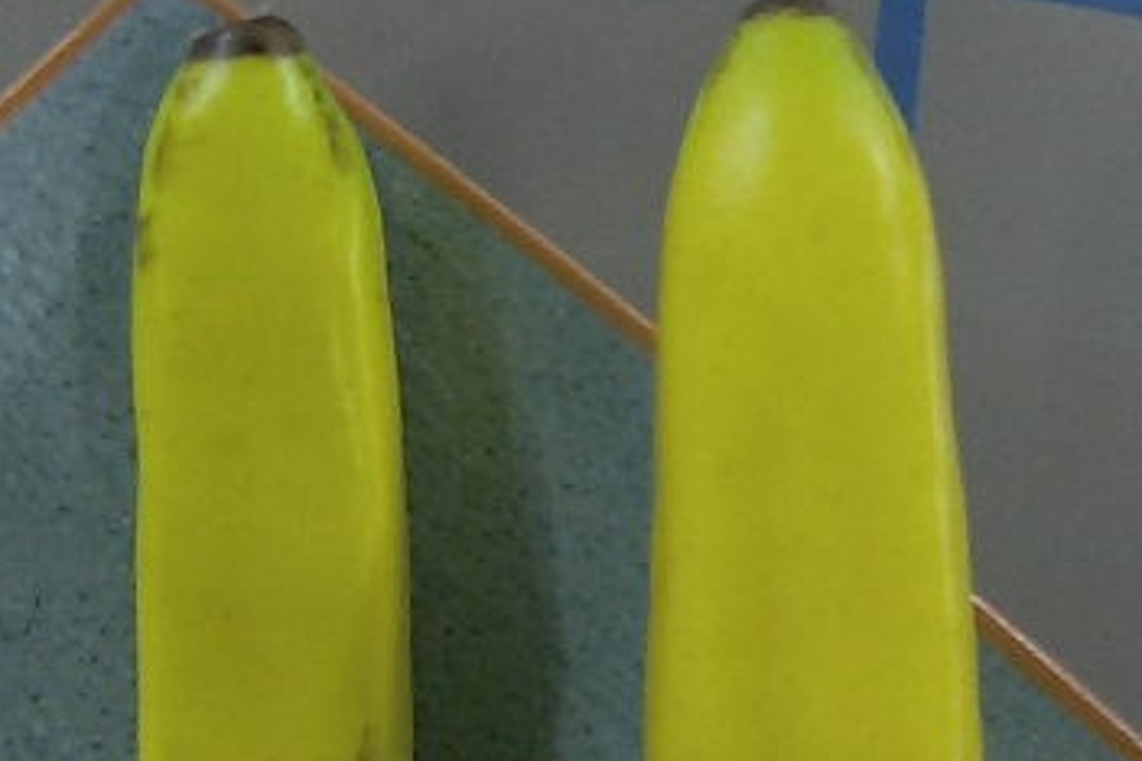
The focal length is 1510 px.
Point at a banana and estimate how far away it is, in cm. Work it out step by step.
Location: (265, 388)
Edge pixels: (139, 590), (406, 588)
Size in pixels = √((406 − 139)² + (590 − 588)²) = 267 px
Physical size ≈ 3.5 cm
Distance = focal length × physical size / size in pixels = 1510 × 3.5 / 267 = 19.8 cm
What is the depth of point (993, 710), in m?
0.23
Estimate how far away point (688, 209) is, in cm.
18.9
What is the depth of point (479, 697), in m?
0.23
